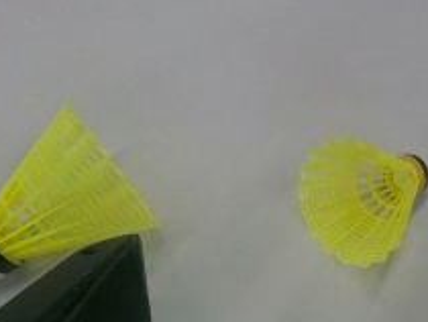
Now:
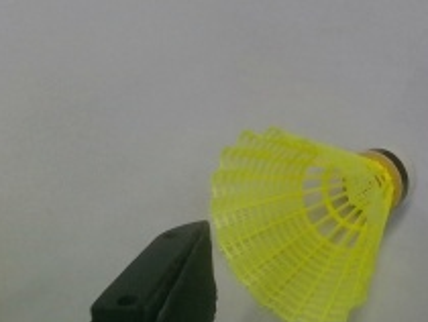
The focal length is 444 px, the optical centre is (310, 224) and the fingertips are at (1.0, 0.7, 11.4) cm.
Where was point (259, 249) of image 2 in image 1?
[327, 216]
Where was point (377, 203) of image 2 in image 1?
[407, 192]
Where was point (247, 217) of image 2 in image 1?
[321, 194]
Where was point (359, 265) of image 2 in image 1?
[393, 233]
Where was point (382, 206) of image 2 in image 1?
[410, 194]
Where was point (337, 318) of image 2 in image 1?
[380, 257]
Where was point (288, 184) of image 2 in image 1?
[349, 174]
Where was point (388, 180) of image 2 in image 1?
[415, 176]
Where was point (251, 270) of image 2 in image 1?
[321, 229]
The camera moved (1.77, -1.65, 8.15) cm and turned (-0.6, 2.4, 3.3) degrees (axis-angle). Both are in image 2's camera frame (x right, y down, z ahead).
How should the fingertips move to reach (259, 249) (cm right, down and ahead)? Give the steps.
Same point in image 1: (327, 216)
Lens distortion: small
Corrected for the turn = (327, 216) rotated by (0.6, -2.4, -3.3) degrees = (308, 211)
Shift in x = 308 - 259 = 49 px
Pixels from centre = 308 - 310 = -2 px
Depth = (focal length * move right - pixels from centre * move ahead) / shift = (444 * 1.77 - (-2) * 8.15) / 49 = (785.88 - (-16.3)) / 49 = 802.18 / 49 = 16.4 cm
Right of the camera = (x - centre x) * depth / focal length = (259 - 310) * 16.4 / 444 = -1.9 cm
Down from the camera = (y - centre y) * depth / focal length = (249 - 224) * 16.4 / 444 = 0.9 cm
From the fingertips = (right, down, depth) - fingertips = (-1.9, 0.9, 16.4) - (1.0, 0.7, 11.4) = (-2.9, 0.2, 5.0) cm
Would closing now pinch that exact spot? no
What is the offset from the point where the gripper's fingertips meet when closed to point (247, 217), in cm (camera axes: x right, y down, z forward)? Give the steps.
Same point in image 1: (321, 194)
Lens distortion: small
Corrected for the turn = (321, 194) rotated by (0.6, -2.4, -3.3) degrees = (301, 189)
Shift in x = 301 - 247 = 54 px
Pixels from centre = 301 - 310 = -9 px
Depth = (focal length * move right - pixels from centre * move ahead) / shift = (444 * 1.77 - (-9) * 8.15) / 54 = (785.88 - (-73.35)) / 54 = 859.23 / 54 = 15.9 cm
Right of the camera = (x - centre x) * depth / focal length = (247 - 310) * 15.9 / 444 = -2.3 cm
Down from the camera = (y - centre y) * depth / focal length = (217 - 224) * 15.9 / 444 = -0.3 cm
From the fingertips = (right, down, depth) - fingertips = (-2.3, -0.3, 15.9) - (1.0, 0.7, 11.4) = (-3.3, -1.0, 4.5) cm
Would closing now pinch that exact spot? no
